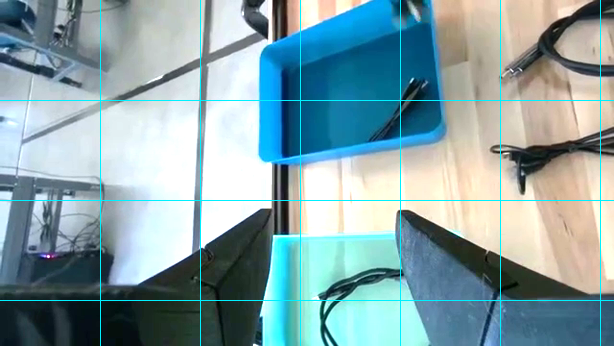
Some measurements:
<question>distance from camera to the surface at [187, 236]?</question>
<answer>202 centimetres.</answer>
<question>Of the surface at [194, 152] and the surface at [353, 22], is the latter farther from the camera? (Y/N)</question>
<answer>N.</answer>
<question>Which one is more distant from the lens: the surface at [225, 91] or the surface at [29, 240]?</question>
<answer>The surface at [29, 240].</answer>
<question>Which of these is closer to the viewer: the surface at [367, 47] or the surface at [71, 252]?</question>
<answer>The surface at [367, 47].</answer>
